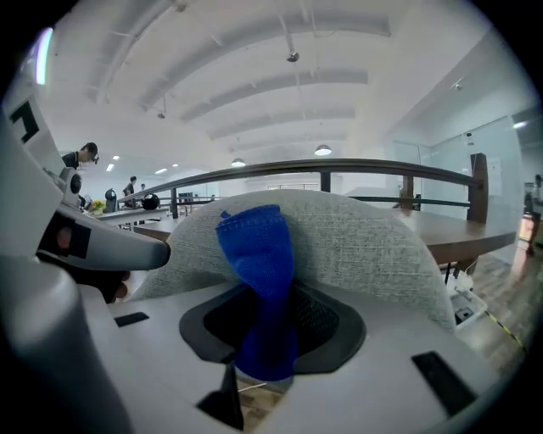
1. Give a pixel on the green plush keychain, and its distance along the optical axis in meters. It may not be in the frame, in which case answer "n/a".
n/a
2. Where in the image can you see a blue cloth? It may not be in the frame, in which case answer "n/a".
260,279
